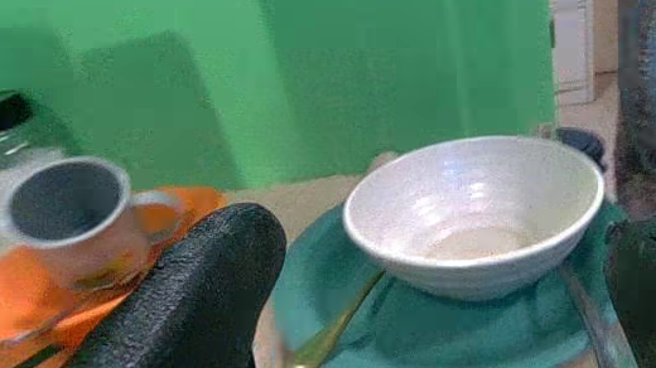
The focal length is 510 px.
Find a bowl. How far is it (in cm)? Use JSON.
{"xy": [467, 219], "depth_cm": 34.6}
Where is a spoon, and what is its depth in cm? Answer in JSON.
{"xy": [304, 359], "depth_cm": 24.5}
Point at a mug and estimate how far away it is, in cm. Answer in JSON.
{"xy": [102, 238], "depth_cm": 33.6}
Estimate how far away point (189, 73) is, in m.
0.472
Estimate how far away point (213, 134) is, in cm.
49.9
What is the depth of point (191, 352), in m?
0.064
